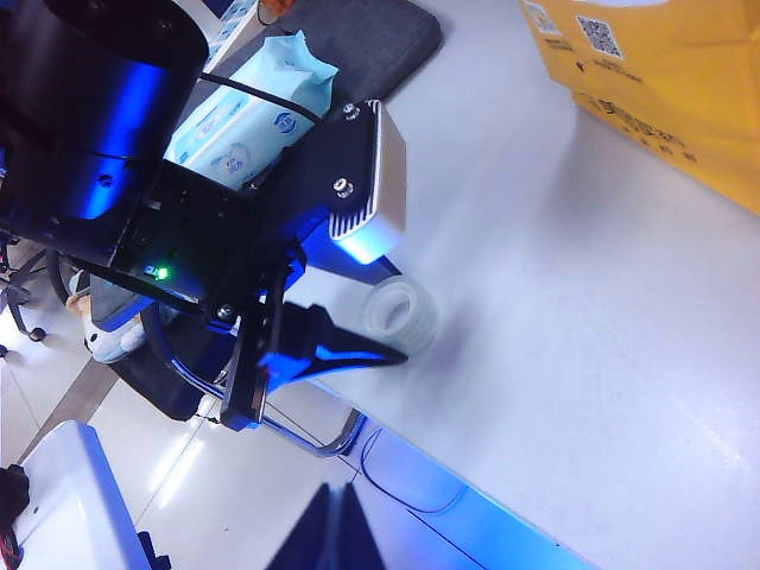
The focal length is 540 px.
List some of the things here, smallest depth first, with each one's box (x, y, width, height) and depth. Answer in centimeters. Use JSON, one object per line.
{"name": "yellow paper package", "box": [520, 0, 240, 214], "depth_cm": 20.1}
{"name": "light blue tissue pack", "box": [165, 31, 173, 159], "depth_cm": 45.2}
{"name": "dark gray cushion", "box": [184, 0, 258, 116], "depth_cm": 48.2}
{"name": "dark gray cushion", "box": [109, 315, 126, 105], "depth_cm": 99.0}
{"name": "plush toy", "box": [66, 293, 79, 70], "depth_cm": 105.7}
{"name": "black office chair", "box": [0, 233, 46, 124], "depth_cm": 281.9}

